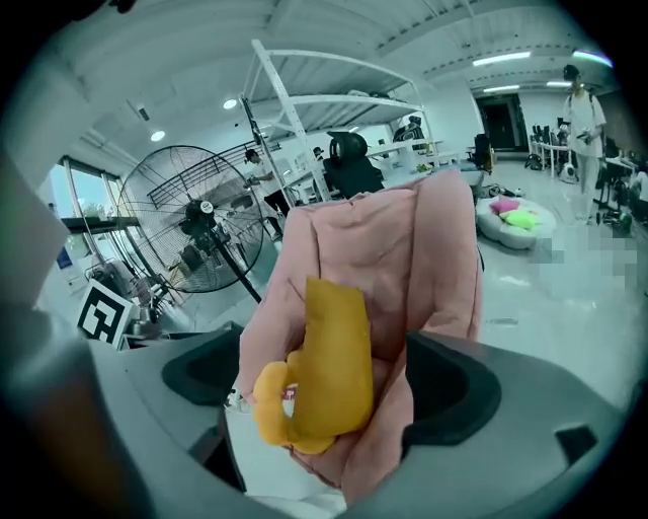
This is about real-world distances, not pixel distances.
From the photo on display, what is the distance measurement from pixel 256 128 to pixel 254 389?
1.669m

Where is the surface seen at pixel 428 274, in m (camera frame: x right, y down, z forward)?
(0.231, 0.040, 0.290)

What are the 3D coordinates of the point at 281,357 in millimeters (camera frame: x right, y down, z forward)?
(-137, 353, 465)

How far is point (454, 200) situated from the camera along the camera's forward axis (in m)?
0.250

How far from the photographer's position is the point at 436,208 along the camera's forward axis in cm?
28.7

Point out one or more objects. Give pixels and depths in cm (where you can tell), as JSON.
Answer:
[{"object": "orange pillow", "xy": [329, 365]}, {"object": "pink pillow", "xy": [424, 265], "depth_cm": 30.7}]

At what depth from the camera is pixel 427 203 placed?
12.36 inches

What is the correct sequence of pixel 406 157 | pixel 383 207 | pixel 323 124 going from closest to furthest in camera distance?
pixel 383 207 < pixel 323 124 < pixel 406 157

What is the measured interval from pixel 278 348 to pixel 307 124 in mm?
1600

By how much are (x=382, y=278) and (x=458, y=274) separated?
231 mm

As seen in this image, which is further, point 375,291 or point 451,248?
point 375,291

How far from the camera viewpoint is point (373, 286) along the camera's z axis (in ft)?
1.527

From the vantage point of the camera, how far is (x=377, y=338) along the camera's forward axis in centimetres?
42.0

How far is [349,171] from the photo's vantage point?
2.213ft

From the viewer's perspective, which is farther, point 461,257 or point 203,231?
point 203,231

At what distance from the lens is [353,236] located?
47.2 cm

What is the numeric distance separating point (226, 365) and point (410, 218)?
44.5 centimetres

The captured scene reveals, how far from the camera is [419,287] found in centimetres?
31.6
